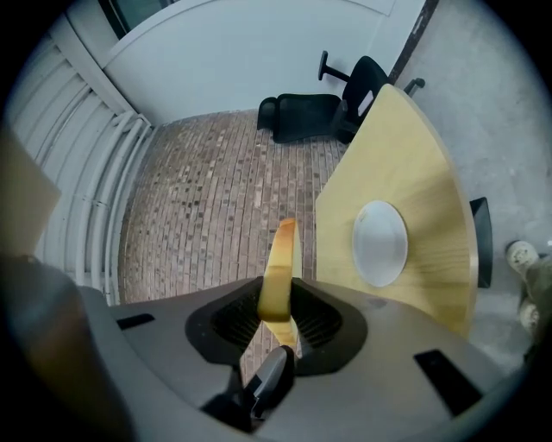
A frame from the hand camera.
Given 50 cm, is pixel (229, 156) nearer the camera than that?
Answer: no
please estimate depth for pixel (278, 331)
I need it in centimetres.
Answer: ~10.1 cm
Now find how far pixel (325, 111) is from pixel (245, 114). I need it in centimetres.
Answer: ~82.3 cm
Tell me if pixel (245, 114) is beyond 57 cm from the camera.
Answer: yes
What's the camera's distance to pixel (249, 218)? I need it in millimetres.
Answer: ~902 mm
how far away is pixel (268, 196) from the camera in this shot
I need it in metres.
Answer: ~0.935 m
